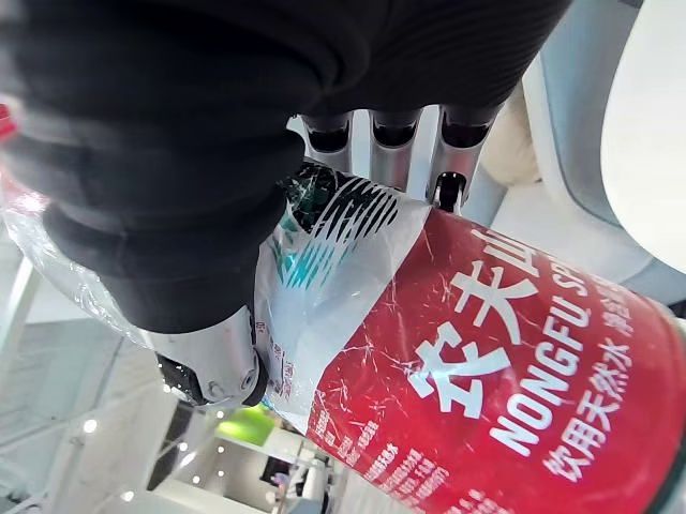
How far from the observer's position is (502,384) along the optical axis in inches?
3.08

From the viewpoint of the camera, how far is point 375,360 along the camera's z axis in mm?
85

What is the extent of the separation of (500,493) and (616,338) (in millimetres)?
48

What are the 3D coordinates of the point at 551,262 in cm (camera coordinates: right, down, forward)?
(6.1, -0.2, 9.1)

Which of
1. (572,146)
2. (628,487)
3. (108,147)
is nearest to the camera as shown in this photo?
(108,147)

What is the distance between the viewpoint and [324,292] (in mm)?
90

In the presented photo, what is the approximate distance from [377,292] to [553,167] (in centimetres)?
59.6

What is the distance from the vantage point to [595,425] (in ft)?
0.24

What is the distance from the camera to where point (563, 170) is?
53.6 cm

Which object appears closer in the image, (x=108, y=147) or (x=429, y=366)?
(x=108, y=147)

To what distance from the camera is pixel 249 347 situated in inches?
3.34

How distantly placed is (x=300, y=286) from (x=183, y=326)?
0.03 metres

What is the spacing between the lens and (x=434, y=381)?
81 millimetres

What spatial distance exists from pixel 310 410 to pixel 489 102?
94 millimetres

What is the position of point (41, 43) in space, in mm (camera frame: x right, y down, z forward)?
(-32, -25, 34)

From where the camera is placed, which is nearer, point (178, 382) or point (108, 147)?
point (108, 147)

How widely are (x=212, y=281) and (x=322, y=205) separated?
4.6 cm

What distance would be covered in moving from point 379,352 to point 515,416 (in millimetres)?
34

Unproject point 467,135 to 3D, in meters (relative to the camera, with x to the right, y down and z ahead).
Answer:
(0.048, -0.048, 0.117)

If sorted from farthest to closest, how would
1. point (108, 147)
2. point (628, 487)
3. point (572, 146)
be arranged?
point (572, 146), point (628, 487), point (108, 147)

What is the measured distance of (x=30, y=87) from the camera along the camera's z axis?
0.121 ft

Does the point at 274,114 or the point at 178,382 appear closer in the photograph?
the point at 274,114

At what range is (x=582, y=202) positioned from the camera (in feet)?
1.71
